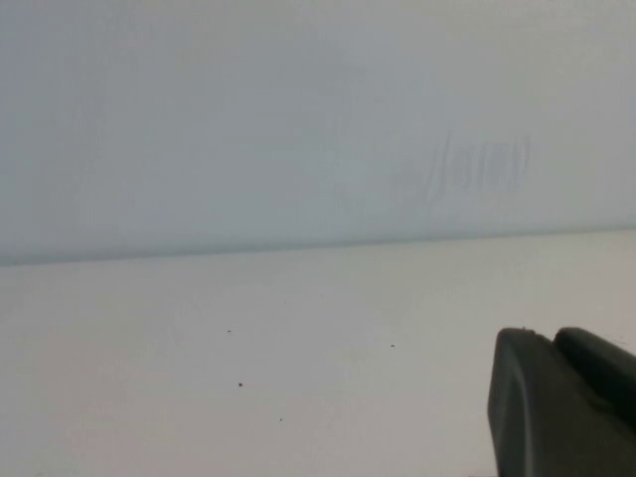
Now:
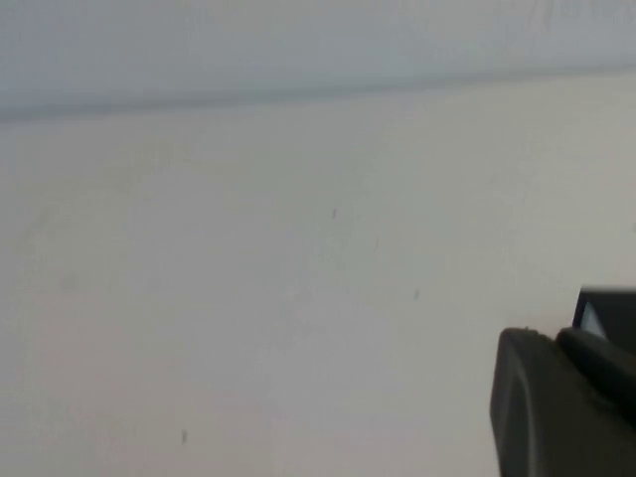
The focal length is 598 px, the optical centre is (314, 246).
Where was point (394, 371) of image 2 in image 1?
out of view
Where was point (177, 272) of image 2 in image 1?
[90, 449]
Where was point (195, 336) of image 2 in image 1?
out of view
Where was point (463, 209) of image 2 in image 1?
[379, 381]
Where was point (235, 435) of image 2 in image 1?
out of view
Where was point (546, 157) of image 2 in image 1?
[453, 331]
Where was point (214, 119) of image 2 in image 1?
[142, 282]
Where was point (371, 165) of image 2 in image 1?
[293, 333]
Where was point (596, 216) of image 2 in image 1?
hidden
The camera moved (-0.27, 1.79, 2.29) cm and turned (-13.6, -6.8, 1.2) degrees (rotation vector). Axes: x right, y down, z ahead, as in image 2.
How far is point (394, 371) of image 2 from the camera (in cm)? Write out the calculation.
In image 1: out of view, so can't triangulate
Estimated depth ≈ 30.2 cm
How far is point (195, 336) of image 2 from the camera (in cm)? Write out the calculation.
In image 1: out of view, so can't triangulate
Estimated depth ≈ 33.9 cm
